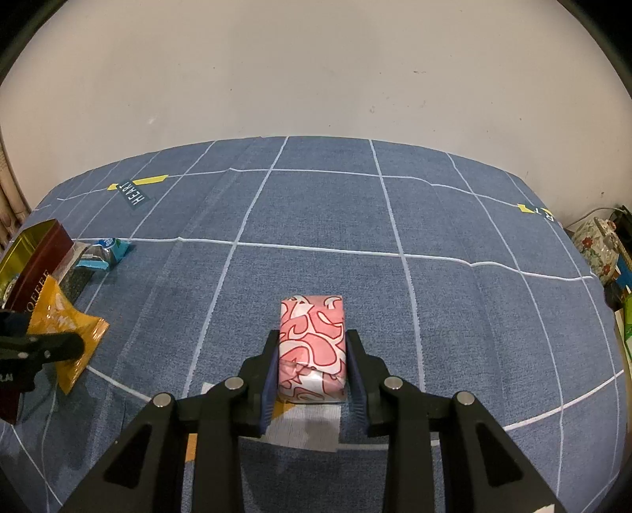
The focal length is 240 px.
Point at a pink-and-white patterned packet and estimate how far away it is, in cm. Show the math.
Pixel: (311, 339)
Endpoints: (278, 350), (346, 350)
Apparent span = 346 - 278 = 68 px
Actual span ≈ 2.9 cm
Depth = focal length * actual span / apparent span = 240 * 2.9 / 68 = 10.2 cm
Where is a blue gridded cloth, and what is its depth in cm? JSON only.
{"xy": [454, 221], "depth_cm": 19.7}
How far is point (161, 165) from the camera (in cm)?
30.3
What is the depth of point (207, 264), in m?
0.165
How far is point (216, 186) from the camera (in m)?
0.240
